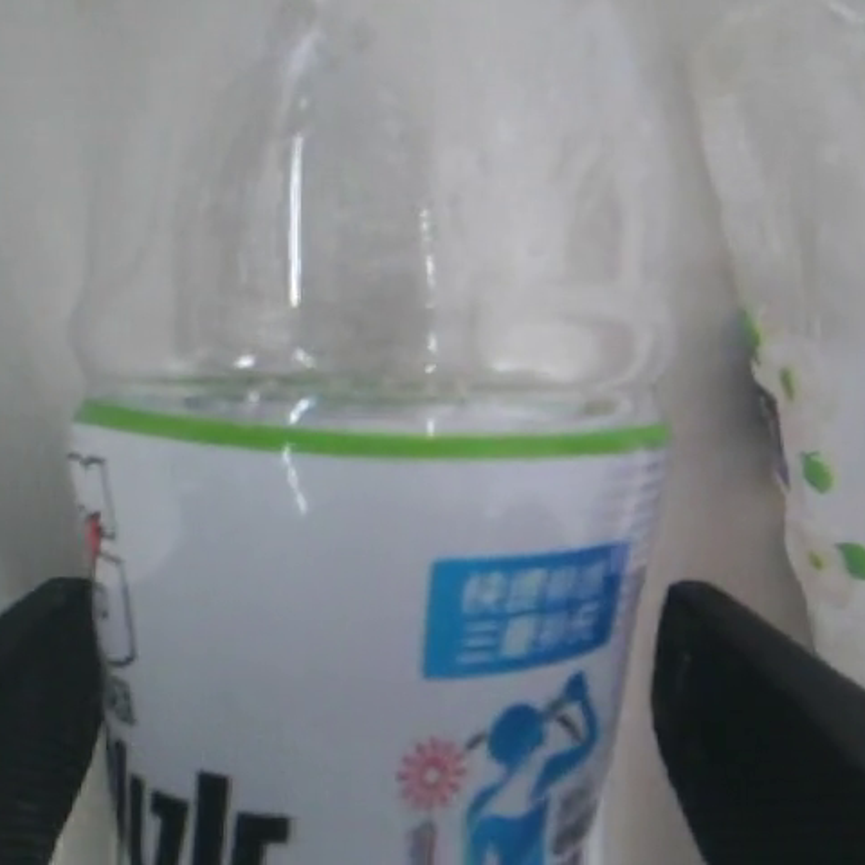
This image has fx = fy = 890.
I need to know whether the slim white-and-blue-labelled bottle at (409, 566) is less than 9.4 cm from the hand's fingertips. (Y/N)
Y
